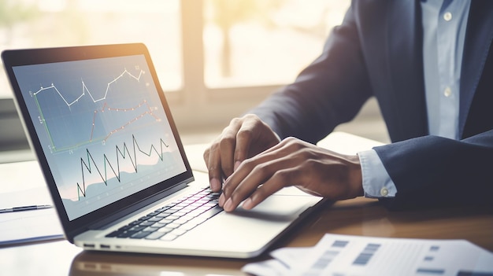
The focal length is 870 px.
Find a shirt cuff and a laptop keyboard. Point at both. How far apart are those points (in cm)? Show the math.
Shirt cuff: pixel (376, 176), depth ≈ 108.9 cm
Laptop keyboard: pixel (172, 218), depth ≈ 103.1 cm
Offset across the image ≈ 25.4 cm
Depth offset = 108.9 − 103.1 = 5.8 cm
Straight-line distance = √(offset across the image² + depth offset²) = √(25.4² + 5.8²) = 26.1 cm
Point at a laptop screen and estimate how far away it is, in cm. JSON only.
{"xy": [99, 128], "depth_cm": 109.0}
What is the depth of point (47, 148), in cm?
100.4
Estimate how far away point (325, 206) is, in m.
1.104
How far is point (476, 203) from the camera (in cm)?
109.3
